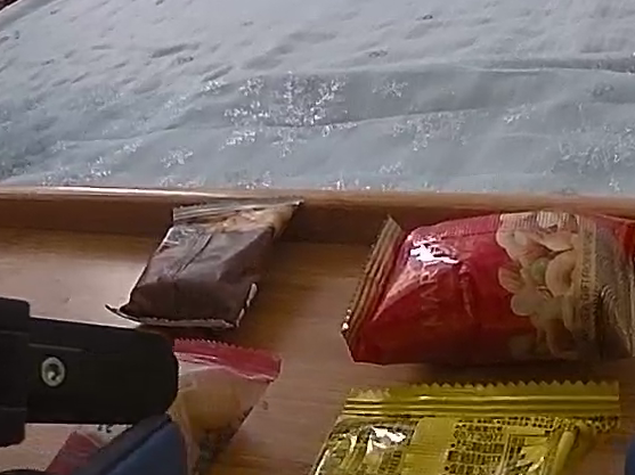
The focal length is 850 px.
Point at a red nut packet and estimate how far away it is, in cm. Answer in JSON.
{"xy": [554, 283], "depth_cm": 22.1}
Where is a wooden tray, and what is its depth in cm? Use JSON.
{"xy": [66, 252], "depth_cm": 33.4}
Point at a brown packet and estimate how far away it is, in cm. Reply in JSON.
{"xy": [200, 277], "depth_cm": 27.0}
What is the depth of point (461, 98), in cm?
41.7
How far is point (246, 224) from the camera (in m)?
0.30
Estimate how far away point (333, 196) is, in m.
0.31
